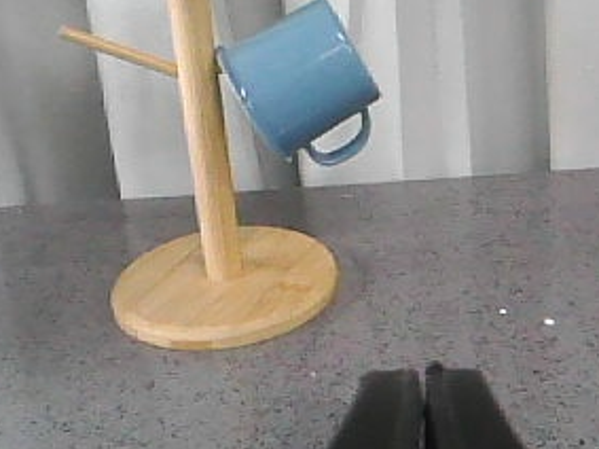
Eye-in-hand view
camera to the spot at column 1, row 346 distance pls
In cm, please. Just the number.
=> 61
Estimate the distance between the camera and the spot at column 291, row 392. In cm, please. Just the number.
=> 53
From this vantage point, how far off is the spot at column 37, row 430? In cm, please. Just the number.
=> 53
